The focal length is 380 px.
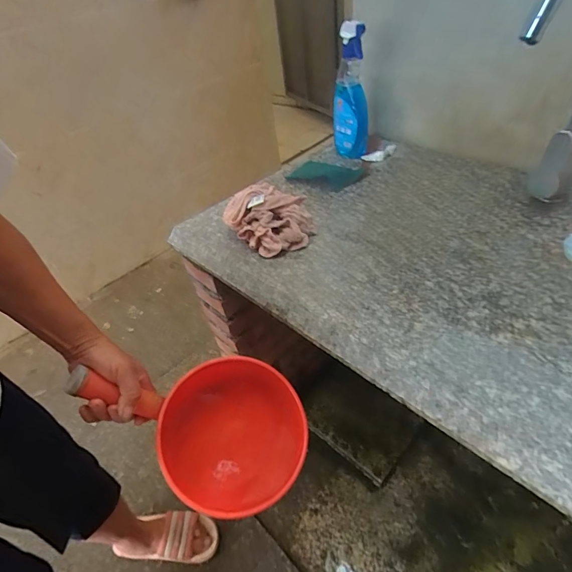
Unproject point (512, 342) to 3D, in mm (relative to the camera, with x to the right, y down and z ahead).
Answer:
(258, 64, 428)

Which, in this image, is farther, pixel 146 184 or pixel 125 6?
pixel 146 184

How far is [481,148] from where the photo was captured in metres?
0.874

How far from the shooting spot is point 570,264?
519 mm

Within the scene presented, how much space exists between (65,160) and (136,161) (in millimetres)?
257

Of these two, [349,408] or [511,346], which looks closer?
[511,346]

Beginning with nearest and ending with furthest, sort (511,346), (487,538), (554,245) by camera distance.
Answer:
(511,346)
(554,245)
(487,538)

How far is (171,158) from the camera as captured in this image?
1.627 m

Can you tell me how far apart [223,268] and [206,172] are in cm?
122.2

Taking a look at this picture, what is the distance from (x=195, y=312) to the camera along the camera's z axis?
1.426 m

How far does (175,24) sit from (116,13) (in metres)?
0.207

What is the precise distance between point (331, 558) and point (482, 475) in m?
0.416

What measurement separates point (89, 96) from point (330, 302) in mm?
1374

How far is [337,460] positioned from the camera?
3.196 ft

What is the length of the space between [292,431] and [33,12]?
60.14 inches

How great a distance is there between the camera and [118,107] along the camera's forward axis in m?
1.425

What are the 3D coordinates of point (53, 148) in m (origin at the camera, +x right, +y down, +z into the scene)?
(-0.864, -0.513, 1.402)

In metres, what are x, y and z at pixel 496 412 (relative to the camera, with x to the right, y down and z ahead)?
(0.206, 0.124, 0.368)

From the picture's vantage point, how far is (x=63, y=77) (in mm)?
1325

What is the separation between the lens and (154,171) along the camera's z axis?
5.278 ft

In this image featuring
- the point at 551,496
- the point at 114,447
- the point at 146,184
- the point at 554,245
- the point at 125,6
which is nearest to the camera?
the point at 551,496

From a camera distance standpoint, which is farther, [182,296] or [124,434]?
[182,296]

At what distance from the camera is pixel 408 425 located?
3.298 feet
